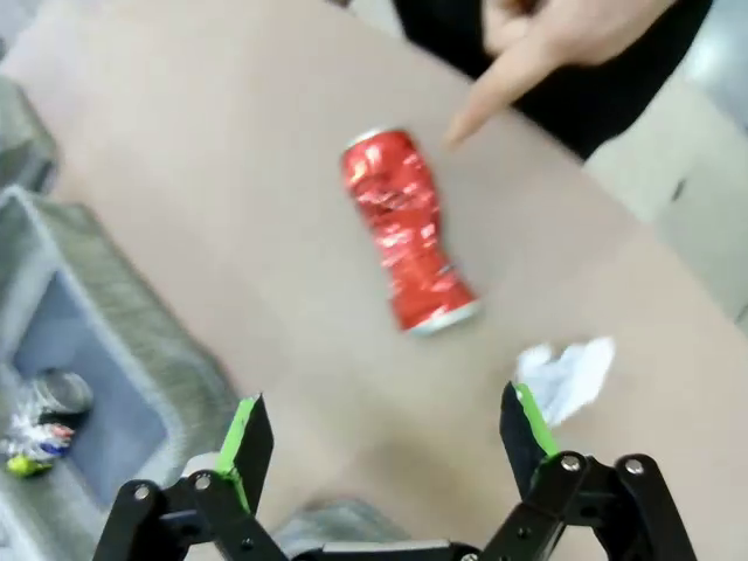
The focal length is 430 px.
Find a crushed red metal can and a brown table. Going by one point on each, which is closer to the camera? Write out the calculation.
Crushed red metal can: pixel (404, 228), depth ≈ 24.4 cm
Brown table: pixel (177, 140), depth ≈ 33.2 cm
Comparison: 24.4 < 33.2
Answer: crushed red metal can
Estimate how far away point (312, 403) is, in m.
0.28
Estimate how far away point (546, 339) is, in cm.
26.4
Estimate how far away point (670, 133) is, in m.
1.07
